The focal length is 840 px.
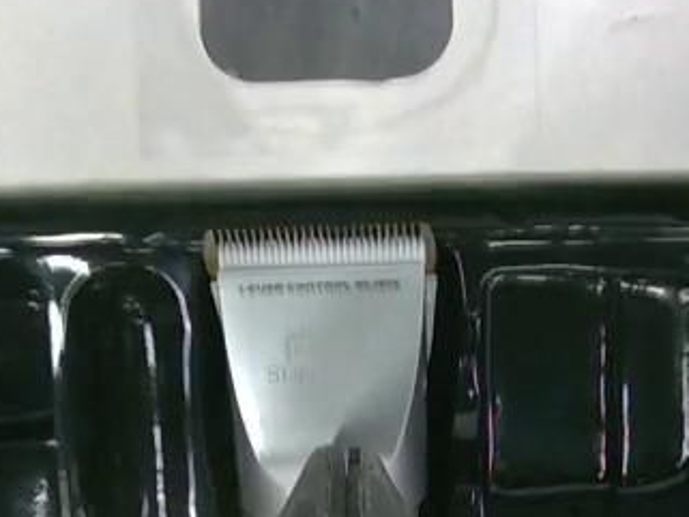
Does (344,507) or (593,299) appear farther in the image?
(593,299)

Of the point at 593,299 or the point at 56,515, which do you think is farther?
the point at 56,515

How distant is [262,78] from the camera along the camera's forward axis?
0.507 feet

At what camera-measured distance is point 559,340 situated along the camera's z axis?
0.564 ft

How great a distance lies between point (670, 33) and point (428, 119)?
0.149ft

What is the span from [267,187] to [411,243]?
2.9 cm

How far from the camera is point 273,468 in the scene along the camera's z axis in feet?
0.495

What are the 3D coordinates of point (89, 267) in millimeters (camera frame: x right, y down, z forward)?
(-50, 2, 167)

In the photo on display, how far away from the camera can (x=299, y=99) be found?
154mm

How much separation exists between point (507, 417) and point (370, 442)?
36mm

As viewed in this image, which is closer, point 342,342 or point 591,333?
point 342,342

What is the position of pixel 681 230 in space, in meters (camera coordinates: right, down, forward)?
(0.065, -0.005, 0.161)

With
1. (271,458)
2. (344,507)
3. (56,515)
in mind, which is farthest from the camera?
(56,515)

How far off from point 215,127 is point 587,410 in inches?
3.70

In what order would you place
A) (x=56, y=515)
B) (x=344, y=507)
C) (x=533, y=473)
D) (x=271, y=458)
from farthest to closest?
(x=56, y=515) → (x=533, y=473) → (x=271, y=458) → (x=344, y=507)

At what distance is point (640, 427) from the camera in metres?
0.172

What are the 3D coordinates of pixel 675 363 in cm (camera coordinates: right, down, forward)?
(6.8, 2.2, 17.1)

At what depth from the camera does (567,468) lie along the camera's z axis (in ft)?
0.565

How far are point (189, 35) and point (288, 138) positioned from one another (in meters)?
0.025

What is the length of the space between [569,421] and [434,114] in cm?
7.0

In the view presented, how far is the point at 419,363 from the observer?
0.152 meters

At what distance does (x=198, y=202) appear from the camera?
0.552 ft

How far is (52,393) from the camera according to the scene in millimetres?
206
